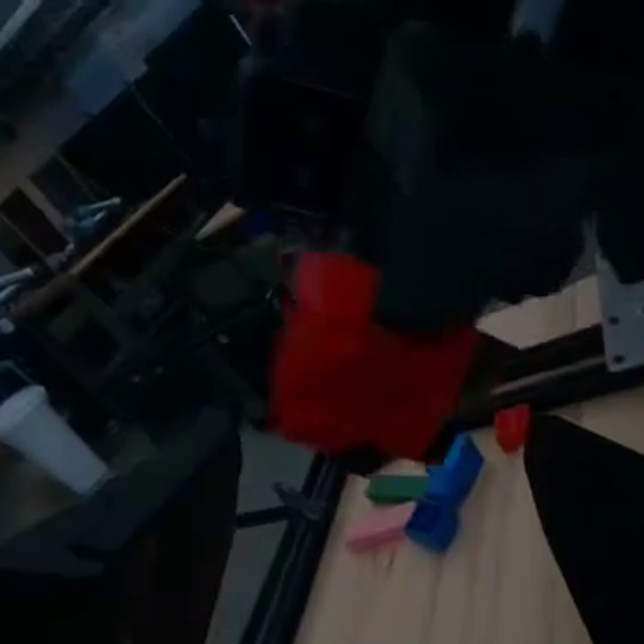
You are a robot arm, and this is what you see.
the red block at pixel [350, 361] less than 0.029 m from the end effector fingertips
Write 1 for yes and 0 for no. 1
